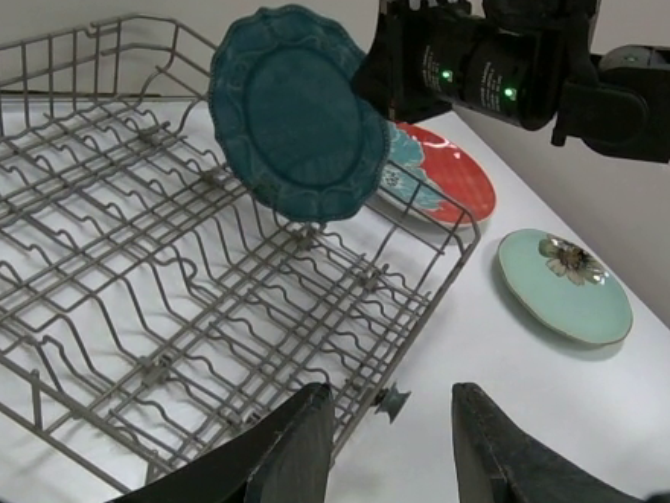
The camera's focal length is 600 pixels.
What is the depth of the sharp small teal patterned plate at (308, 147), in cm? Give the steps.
Physical size ≈ 19.8 cm
Opposite edges: (260, 9), (331, 220)
Size in pixels = √((331 − 260)² + (220 − 9)²) = 223 px
Depth = focal length × physical size / size in pixels = 600 × 19.8 / 223 = 53.3 cm
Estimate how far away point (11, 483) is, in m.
0.38
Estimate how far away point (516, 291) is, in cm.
72.0
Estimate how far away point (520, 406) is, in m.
0.62
